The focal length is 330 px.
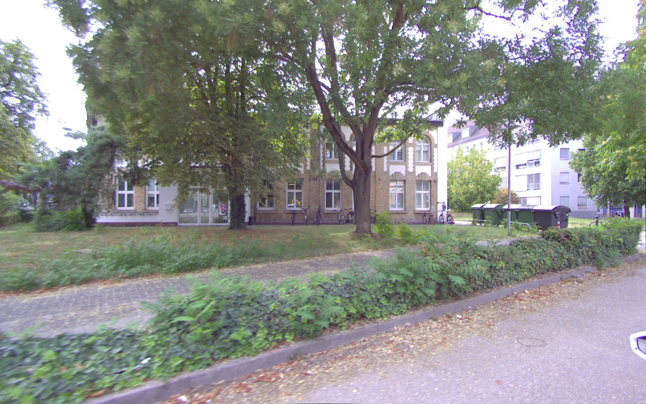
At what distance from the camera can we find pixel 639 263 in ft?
26.5

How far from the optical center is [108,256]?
7029 mm

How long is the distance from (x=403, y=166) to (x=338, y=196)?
5.60 metres

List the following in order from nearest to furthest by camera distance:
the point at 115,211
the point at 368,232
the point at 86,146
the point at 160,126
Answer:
the point at 160,126
the point at 368,232
the point at 86,146
the point at 115,211

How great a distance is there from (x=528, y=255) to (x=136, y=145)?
17.7m

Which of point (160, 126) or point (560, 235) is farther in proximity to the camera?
point (160, 126)

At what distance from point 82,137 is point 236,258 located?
529 inches

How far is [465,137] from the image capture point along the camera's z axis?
197 ft

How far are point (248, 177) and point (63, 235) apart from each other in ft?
25.5

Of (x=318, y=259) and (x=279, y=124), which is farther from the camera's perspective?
(x=318, y=259)

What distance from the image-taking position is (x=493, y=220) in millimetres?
20355

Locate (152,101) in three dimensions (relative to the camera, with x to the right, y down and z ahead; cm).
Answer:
(-261, -149, 498)

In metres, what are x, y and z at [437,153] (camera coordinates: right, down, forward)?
(8.80, -3.83, 26.00)

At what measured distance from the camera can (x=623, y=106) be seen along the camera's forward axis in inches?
318

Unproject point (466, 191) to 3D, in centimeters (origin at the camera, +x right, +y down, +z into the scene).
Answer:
(1696, -153, 3989)

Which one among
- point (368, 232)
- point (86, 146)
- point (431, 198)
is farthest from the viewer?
point (431, 198)

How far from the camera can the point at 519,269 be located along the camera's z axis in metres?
5.96

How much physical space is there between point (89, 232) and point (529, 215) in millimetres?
21052

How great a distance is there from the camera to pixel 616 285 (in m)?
6.00

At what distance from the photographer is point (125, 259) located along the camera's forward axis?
6.85 m

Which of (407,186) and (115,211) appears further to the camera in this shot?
(407,186)

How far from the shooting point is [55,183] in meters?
16.0

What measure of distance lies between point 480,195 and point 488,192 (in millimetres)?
3305
